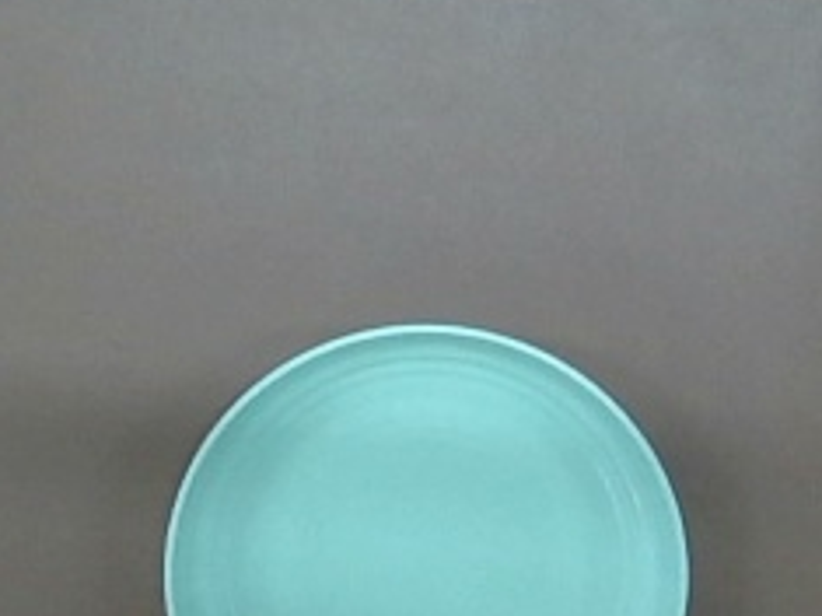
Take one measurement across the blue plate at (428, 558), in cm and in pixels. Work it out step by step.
Real size ≈ 19.7 cm
Opposite edges: (166, 575), (687, 575)
Size in pixels = 687 - 166 = 521 px
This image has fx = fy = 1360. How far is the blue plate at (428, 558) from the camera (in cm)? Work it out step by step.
Distance from the camera = focal length · real size / size in pixels = 1360 · 19.7 / 521 = 51.4 cm
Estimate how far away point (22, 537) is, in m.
0.54
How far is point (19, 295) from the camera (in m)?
0.52
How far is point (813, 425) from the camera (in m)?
0.53
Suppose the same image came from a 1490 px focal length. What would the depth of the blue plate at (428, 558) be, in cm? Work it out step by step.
Distance from the camera = focal length · real size / size in pixels = 1490 · 19.7 / 521 = 56.3 cm
